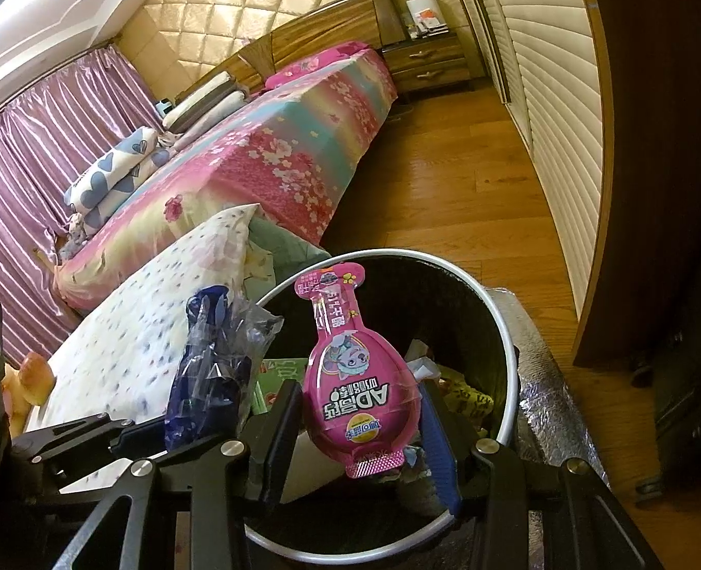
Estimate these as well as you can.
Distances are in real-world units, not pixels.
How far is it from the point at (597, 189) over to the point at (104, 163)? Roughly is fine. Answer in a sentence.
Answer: The point at (597, 189) and the point at (104, 163) sit about 205 centimetres from each other.
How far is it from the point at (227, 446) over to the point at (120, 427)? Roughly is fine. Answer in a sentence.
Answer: The point at (227, 446) and the point at (120, 427) sit about 8 centimetres from each other.
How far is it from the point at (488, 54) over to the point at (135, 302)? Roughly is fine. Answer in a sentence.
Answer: The point at (488, 54) and the point at (135, 302) sit about 206 centimetres from each other.
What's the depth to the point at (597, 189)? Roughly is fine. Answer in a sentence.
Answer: The depth of the point at (597, 189) is 38 centimetres.
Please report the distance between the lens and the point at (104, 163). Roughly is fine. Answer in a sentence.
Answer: As far as I can tell, the point at (104, 163) is 129 centimetres from the camera.
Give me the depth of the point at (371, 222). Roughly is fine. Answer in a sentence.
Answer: As far as I can tell, the point at (371, 222) is 110 centimetres from the camera.
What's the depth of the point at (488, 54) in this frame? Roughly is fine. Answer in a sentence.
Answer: The distance from the camera to the point at (488, 54) comes out to 139 centimetres.
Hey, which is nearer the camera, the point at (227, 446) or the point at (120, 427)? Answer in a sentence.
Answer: Measured from the camera, the closer of the point at (227, 446) and the point at (120, 427) is the point at (227, 446).
